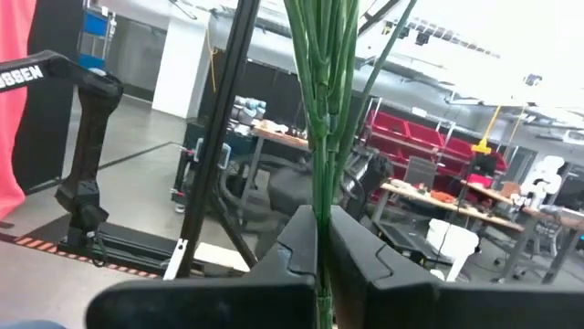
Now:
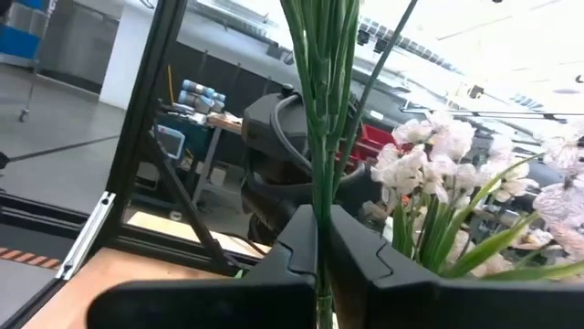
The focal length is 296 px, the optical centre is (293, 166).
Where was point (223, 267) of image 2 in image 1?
hidden
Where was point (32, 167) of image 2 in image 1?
[103, 178]
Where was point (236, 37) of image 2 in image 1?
[275, 38]
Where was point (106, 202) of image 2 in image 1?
[181, 248]
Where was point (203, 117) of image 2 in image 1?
[247, 128]
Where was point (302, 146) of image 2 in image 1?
hidden
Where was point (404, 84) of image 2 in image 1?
[448, 77]
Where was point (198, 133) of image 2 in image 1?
[242, 144]
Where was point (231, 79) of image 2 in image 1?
[271, 84]
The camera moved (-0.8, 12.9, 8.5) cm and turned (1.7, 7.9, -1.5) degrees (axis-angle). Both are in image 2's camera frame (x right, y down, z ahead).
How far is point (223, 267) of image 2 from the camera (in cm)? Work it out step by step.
Same point in image 1: hidden, so can't triangulate
Depth ≈ 59.3 cm
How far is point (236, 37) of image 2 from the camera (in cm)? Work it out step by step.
Same point in image 1: (275, 38)
Lens distortion: small
With the camera's turn undone = (275, 38) rotated by (-1.7, -7.9, 1.5) degrees = (237, 45)
Disparity in y = 45 - 37 = 8 px, too small to triangulate
Depth ≈ 426.2 cm
